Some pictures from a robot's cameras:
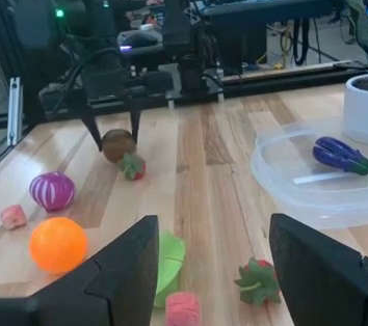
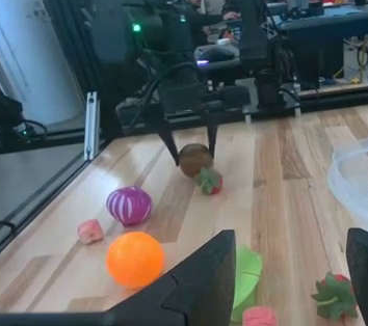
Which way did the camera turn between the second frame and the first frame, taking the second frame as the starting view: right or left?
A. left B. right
B. right
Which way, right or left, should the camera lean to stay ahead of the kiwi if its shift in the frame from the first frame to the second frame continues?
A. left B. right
B. right
